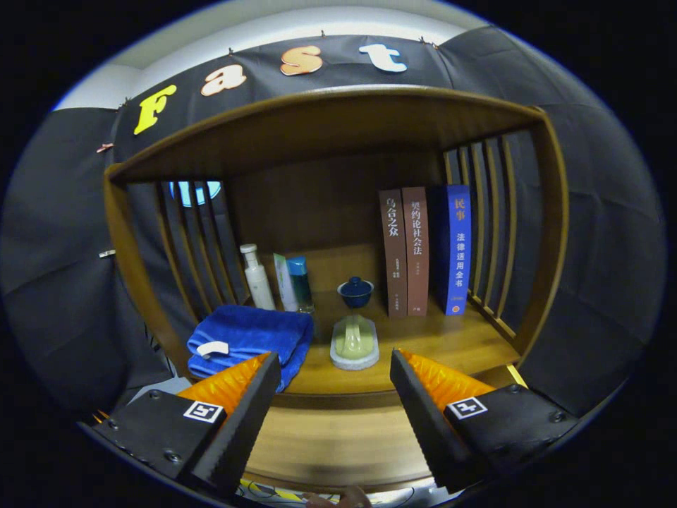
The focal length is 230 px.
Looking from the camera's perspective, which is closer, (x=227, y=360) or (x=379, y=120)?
(x=379, y=120)

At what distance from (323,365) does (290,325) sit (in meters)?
0.088

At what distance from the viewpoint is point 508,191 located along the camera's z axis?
10.03 inches

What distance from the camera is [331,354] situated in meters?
0.314

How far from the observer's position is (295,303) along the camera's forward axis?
0.491 m

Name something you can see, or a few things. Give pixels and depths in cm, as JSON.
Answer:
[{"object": "teal bottle", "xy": [301, 284], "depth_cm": 46.5}, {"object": "blue lidded cup", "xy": [355, 291], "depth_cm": 46.0}, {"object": "folded blue towel", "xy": [249, 338], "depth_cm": 30.7}, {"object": "countertop", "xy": [443, 346], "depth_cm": 31.3}, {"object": "wooden cabinet", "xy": [331, 128], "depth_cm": 26.0}, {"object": "white bottle", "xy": [257, 276], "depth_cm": 45.5}]

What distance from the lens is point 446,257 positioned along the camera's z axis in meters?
0.377

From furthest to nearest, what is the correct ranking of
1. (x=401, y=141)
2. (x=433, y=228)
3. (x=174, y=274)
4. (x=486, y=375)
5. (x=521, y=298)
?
(x=521, y=298) > (x=433, y=228) > (x=401, y=141) > (x=174, y=274) > (x=486, y=375)

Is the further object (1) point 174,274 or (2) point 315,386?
(1) point 174,274

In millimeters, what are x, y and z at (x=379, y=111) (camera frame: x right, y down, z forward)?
(46, -183, 207)

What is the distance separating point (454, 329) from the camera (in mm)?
348

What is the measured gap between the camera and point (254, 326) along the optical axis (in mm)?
338

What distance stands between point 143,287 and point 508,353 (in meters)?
0.547

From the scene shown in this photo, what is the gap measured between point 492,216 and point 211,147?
0.434 m

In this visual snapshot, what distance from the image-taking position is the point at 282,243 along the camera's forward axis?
0.561m

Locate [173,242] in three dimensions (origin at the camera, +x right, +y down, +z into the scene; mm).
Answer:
(-277, -26, 315)

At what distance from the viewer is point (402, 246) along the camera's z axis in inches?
14.79

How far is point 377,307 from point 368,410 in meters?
0.244
